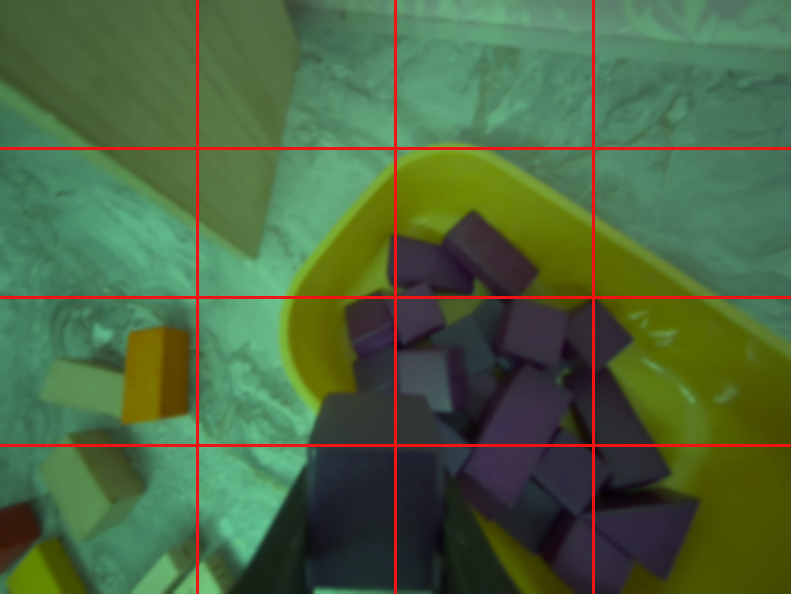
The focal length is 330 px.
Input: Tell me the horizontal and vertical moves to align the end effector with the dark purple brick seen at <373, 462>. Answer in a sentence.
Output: Jog 1 millimeter right and 25 millimeters up.
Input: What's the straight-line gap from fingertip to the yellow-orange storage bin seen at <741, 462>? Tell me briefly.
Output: Around 207 millimeters to the yellow-orange storage bin seen at <741, 462>.
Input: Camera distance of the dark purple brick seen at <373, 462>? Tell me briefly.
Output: Approximately 72 millimeters.
